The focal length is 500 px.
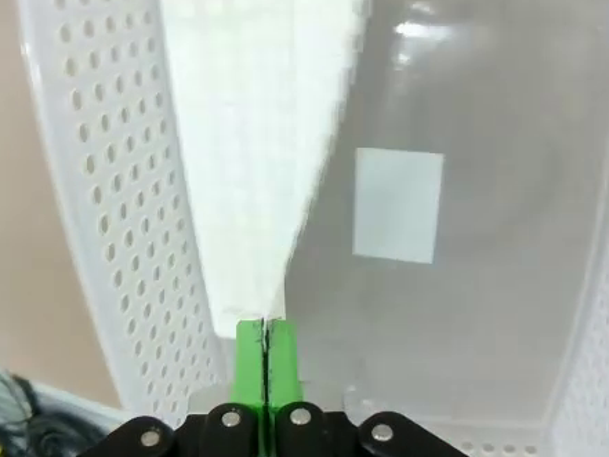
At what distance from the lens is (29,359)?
351 mm

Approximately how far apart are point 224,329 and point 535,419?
17.9cm

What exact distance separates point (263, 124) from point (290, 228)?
49 mm

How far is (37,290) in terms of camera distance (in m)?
0.306

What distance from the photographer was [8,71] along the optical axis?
0.763 feet

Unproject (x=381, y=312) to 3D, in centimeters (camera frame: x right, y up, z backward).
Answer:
(3.7, -4.0, -23.5)

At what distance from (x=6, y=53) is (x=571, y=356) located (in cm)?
33.4

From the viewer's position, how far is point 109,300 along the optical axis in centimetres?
18.7

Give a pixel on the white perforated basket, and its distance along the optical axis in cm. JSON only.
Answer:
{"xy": [94, 160], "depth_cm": 17.2}

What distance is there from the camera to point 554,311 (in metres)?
0.211

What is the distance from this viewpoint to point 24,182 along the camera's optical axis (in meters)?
0.266

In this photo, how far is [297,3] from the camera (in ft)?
0.595

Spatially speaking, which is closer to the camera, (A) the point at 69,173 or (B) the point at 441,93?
(A) the point at 69,173

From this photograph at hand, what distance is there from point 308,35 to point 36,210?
19.5 cm

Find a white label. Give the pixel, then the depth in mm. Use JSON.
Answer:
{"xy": [397, 206], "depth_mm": 209}

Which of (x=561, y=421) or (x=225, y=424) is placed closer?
(x=225, y=424)

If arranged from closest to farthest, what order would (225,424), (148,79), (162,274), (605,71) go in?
(225,424) → (605,71) → (148,79) → (162,274)

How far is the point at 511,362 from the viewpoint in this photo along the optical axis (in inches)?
9.01

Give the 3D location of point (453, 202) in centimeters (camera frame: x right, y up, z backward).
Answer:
(6.2, 1.1, -20.2)
